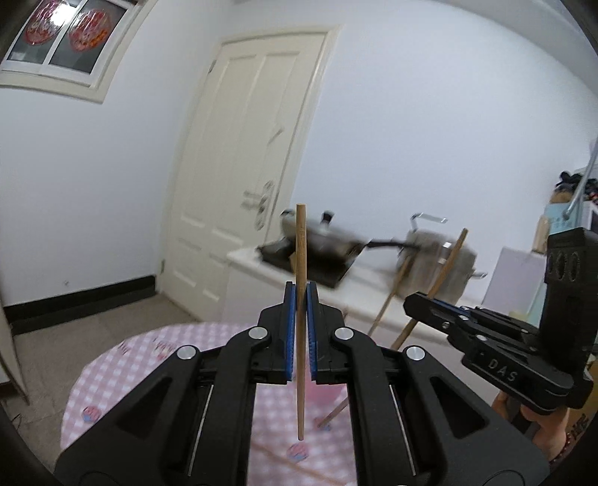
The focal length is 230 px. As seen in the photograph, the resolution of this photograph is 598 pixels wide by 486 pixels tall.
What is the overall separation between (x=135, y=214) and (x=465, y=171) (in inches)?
75.85

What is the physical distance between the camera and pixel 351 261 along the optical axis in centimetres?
86.8

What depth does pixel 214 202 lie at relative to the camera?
1303 mm

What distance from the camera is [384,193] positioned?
0.98m

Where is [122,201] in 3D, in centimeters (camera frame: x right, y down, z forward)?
(-114.7, -18.6, 114.9)

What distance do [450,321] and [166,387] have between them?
0.15m

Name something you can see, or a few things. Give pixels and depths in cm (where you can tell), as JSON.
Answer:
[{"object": "upright chopstick", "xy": [301, 262]}, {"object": "pink checked table", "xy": [123, 359], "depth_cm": 23.9}]

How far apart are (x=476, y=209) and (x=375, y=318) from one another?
747 millimetres

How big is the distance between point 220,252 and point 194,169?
0.57 meters

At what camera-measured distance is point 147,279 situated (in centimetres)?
147.8

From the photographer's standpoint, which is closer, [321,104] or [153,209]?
[321,104]

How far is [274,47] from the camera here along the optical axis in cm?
111.8

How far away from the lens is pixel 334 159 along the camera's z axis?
1046mm

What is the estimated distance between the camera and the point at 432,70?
830 mm

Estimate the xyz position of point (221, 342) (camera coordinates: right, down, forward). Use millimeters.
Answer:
(-152, 213, 386)

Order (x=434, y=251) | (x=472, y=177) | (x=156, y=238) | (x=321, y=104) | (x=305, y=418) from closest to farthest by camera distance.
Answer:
(x=305, y=418)
(x=434, y=251)
(x=472, y=177)
(x=321, y=104)
(x=156, y=238)

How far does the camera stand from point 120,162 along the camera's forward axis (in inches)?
41.58

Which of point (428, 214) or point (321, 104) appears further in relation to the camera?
point (321, 104)
